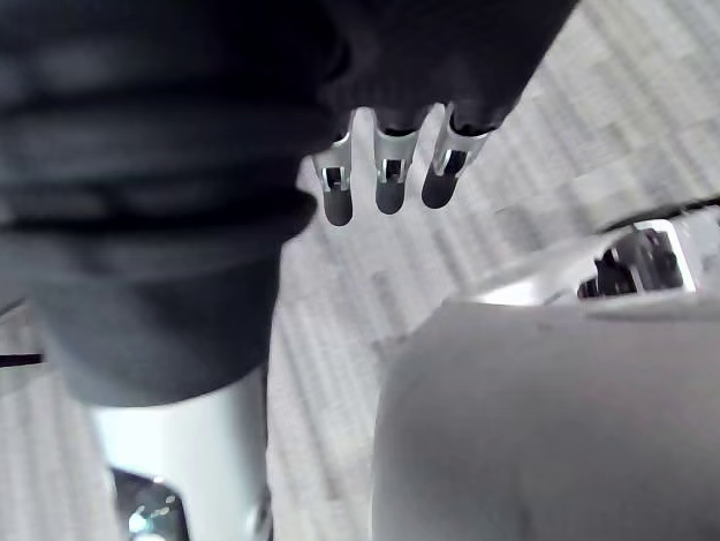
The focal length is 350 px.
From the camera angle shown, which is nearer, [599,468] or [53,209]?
[53,209]

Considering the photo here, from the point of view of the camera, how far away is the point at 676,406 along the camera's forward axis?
0.13 metres

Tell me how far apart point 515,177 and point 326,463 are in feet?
2.53

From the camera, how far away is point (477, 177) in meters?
0.83

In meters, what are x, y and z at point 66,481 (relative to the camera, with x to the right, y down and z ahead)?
(-0.817, 0.587, 0.910)

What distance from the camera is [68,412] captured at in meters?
0.94

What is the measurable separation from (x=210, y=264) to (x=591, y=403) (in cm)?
15.2

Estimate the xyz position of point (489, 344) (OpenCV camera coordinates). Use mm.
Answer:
(67, 39, 183)

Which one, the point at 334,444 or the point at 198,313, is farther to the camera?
the point at 334,444

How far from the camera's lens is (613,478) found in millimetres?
122

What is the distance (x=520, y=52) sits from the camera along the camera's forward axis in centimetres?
7.4

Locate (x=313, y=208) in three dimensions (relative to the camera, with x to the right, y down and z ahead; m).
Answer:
(-0.009, -0.012, 0.070)

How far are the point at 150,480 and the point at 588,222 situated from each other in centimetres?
88.8

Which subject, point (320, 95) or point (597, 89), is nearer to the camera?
point (320, 95)

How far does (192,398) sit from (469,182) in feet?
2.77

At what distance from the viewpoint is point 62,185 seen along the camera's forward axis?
4.8 centimetres

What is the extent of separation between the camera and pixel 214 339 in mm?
65

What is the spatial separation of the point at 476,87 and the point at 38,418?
4.555 feet

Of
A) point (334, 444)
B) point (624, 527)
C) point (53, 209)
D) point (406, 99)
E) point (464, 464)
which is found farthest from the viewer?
point (334, 444)

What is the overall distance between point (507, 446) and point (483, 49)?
5.56 inches

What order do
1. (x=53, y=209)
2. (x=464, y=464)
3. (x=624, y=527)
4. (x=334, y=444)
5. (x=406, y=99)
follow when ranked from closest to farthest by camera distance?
1. (x=53, y=209)
2. (x=406, y=99)
3. (x=624, y=527)
4. (x=464, y=464)
5. (x=334, y=444)

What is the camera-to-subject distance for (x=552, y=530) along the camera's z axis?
0.12m

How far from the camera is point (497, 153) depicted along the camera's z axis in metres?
0.83
